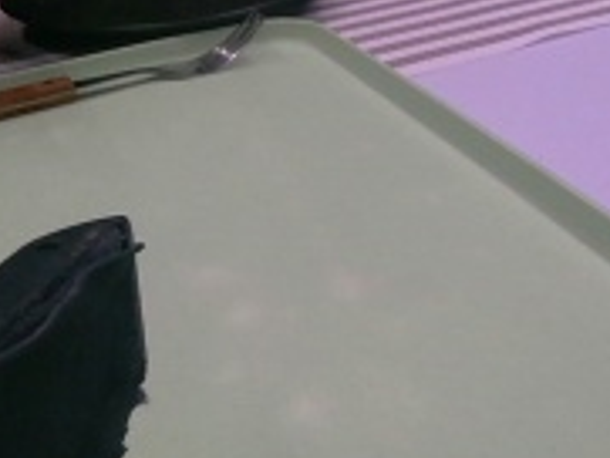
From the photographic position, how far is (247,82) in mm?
384

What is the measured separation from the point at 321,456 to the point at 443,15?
0.343 meters

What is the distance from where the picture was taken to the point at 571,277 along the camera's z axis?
22.7 cm

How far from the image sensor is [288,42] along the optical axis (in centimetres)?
42.4

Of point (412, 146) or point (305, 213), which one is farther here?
point (412, 146)

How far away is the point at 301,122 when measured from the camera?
33.9cm

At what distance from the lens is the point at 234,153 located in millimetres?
321

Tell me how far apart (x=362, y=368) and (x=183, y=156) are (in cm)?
15.2

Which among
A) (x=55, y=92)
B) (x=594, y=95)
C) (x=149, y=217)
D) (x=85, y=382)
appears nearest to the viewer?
(x=85, y=382)

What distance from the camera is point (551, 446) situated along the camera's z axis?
0.580 ft

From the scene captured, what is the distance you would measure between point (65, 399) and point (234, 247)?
190mm

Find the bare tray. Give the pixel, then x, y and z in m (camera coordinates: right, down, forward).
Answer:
(264,284), at (-0.012, 0.018, 0.243)

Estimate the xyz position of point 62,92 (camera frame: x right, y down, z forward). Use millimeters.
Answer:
(-119, -69, 383)

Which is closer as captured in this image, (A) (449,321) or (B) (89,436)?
(B) (89,436)

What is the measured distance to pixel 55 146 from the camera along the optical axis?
0.344 metres

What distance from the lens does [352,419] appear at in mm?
192

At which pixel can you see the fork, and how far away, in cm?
(48, 85), 38.3 cm

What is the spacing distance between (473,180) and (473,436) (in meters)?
0.123

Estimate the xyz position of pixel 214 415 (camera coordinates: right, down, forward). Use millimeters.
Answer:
(-23, 49, 200)
